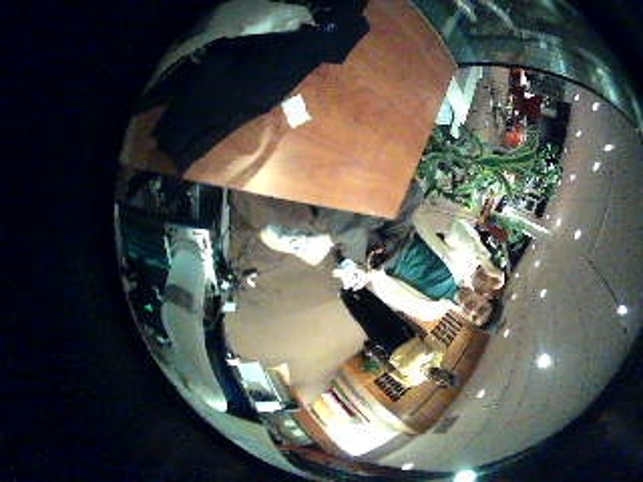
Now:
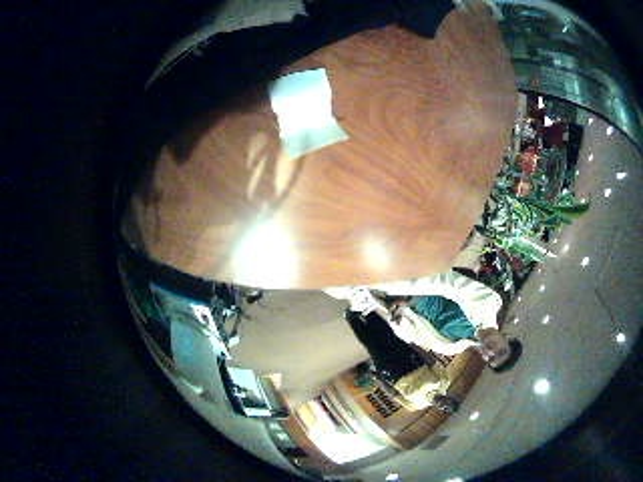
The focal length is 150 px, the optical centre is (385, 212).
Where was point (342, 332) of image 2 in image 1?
[340, 314]
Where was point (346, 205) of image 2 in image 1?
[284, 145]
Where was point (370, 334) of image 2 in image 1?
[365, 312]
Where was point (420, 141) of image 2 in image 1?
[324, 110]
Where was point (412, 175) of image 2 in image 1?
[322, 129]
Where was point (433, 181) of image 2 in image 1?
[341, 132]
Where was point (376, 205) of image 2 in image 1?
[301, 146]
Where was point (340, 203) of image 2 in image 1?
[281, 144]
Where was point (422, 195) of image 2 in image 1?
[334, 141]
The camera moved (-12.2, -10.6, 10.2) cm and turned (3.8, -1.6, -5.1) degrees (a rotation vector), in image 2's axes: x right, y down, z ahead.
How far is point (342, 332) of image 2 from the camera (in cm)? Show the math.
Same point in image 1: (340, 314)
Lens distortion: too large to triangulate
Depth ≈ 153.6 cm
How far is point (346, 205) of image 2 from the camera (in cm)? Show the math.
Same point in image 1: (284, 145)
Lens distortion: too large to triangulate
Depth ≈ 11.8 cm
